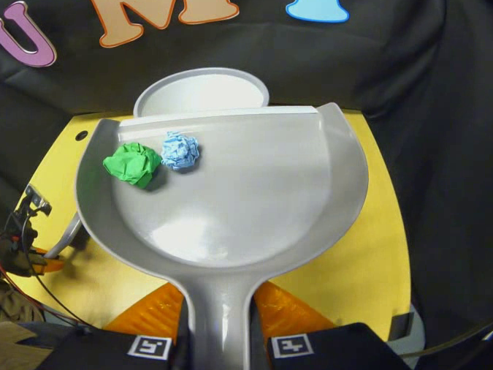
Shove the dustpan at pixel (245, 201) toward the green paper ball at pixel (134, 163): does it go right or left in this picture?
left

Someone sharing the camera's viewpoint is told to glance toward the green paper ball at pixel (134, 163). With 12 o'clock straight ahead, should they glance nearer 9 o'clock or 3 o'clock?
9 o'clock

